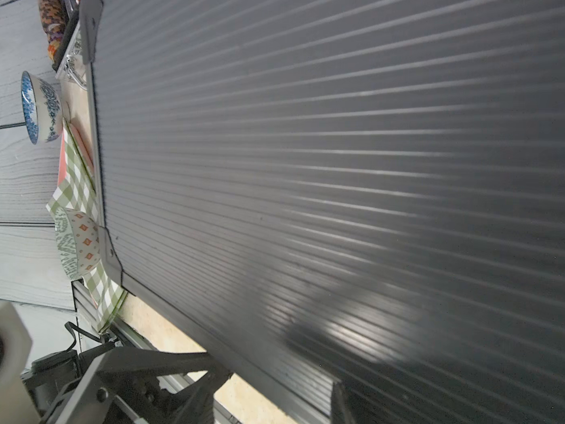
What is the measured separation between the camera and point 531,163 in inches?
2.10

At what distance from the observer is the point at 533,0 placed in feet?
0.17

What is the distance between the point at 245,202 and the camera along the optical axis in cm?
10.4

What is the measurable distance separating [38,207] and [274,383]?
2.323 ft

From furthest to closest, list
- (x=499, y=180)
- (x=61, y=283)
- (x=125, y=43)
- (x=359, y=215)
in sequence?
(x=61, y=283), (x=125, y=43), (x=359, y=215), (x=499, y=180)

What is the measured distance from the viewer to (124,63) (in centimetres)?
15.3

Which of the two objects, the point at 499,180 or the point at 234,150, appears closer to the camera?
the point at 499,180

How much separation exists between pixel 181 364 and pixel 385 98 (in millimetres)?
156

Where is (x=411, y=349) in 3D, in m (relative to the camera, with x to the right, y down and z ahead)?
(0.036, 0.036, 0.075)

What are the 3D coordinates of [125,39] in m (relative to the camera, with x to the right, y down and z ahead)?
(-0.086, -0.087, 0.151)

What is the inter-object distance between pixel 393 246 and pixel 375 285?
13 millimetres

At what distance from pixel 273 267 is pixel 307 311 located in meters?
0.02

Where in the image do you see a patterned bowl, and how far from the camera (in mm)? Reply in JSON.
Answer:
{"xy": [78, 247], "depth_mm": 414}

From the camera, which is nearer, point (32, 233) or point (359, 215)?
point (359, 215)

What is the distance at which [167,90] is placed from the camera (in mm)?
127

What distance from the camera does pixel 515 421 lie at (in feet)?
0.20

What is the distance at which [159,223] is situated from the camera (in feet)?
0.49

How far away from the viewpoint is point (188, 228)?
0.432 feet
